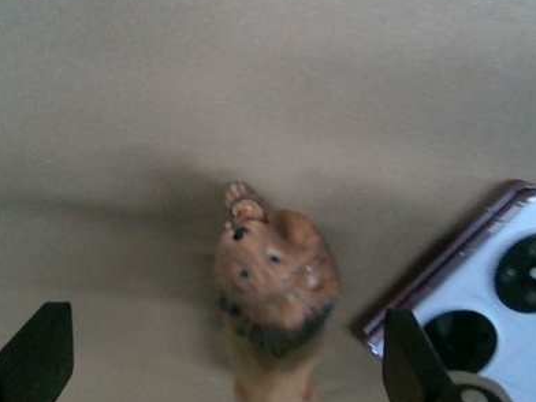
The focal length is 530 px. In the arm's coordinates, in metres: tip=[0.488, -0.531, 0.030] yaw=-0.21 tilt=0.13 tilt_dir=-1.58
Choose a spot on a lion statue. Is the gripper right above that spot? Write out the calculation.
Lion statue: pixel (272, 315)
Where the gripper would land: (229, 340)
Gap right in the image ≈ 0.014 m
Gap up in the image ≈ 0.012 m
Image right, in the arm's axes = (cos(yaw), sin(yaw)) = (cos(-0.21), sin(-0.21)) = (0.978, -0.208)
Image up, in the arm's axes = (-sin(yaw), cos(yaw)) = (0.208, 0.978)
Move = gap right × image right + gap up × image up = 0.014 × (0.978, -0.208) + 0.012 × (0.208, 0.978) = (0.016, 0.009) m
Goal = tip + move = (0.488, -0.531) + (0.016, 0.009) = (0.504, -0.522) m
Distance to move = √(0.016² + 0.009²) = 0.018 m
Lined up (within 0.02 m)? 0.018 < 0.02, so yes
